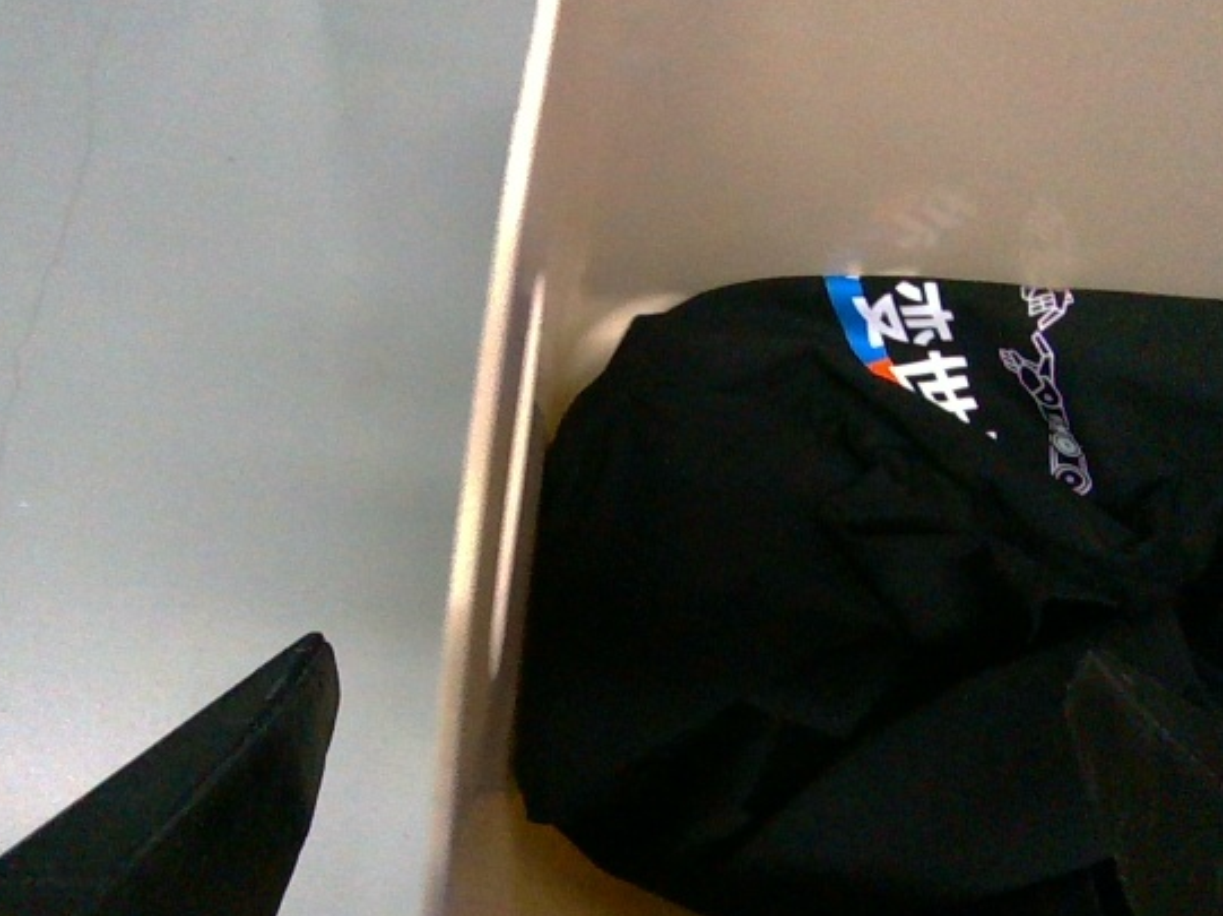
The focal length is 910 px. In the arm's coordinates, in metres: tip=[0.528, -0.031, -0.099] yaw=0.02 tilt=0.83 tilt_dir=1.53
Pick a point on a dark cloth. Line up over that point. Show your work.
Dark cloth: pixel (848, 532)
Going straight down, the gripper lands at: (592, 744)
Gap right in the picture ≈ 0.084 m
Gap up in the picture ≈ 0.070 m
Picture right, in the arm's axes = (cos(yaw), sin(yaw)) = (cos(0.02), sin(0.02)) = (1.000, 0.020)
Picture up, in the arm's axes = (-sin(yaw), cos(yaw)) = (-0.020, 1.000)
Move = gap right × picture right + gap up × picture up = 0.084 × (1.000, 0.020) + 0.070 × (-0.020, 1.000) = (0.083, 0.072) m
Target = tip + move = (0.528, -0.031) + (0.083, 0.072) = (0.611, 0.041) m
Distance to move = √(0.083² + 0.072²) = 0.110 m
Lined up before moving (within 0.02 m)? 0.110 ≥ 0.02, so no
